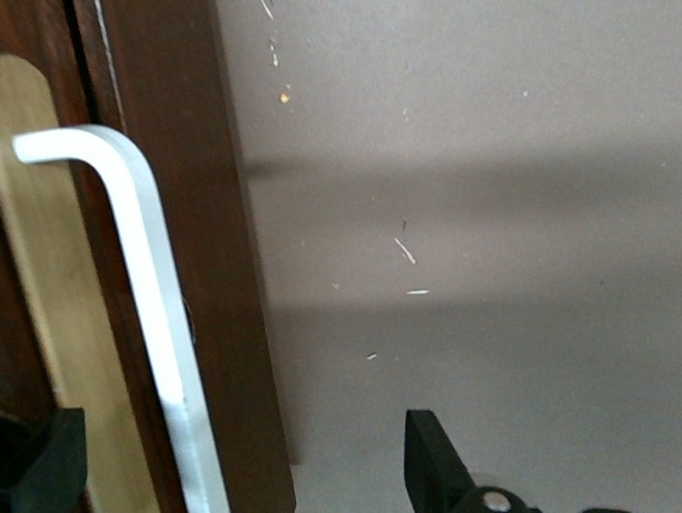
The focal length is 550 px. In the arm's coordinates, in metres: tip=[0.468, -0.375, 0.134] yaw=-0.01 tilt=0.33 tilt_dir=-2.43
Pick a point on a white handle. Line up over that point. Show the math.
White handle: pixel (118, 162)
Where the gripper would land: (325, 255)
Gap right in the image ≈ -0.030 m
Gap up in the image ≈ 0.081 m
Image right, in the arm's axes = (cos(yaw), sin(yaw)) = (cos(-0.01), sin(-0.01)) = (1.000, -0.010)
Image up, in the arm's axes = (-sin(yaw), cos(yaw)) = (0.010, 1.000)
Move = gap right × image right + gap up × image up = -0.030 × (1.000, -0.010) + 0.081 × (0.010, 1.000) = (-0.029, 0.081) m
Target = tip + move = (0.468, -0.375) + (-0.029, 0.081) = (0.439, -0.294) m
Length of the move = √((-0.029)² + 0.081²) = 0.086 m
Lined up already (within 0.02 m)? 0.086 ≥ 0.02, so no
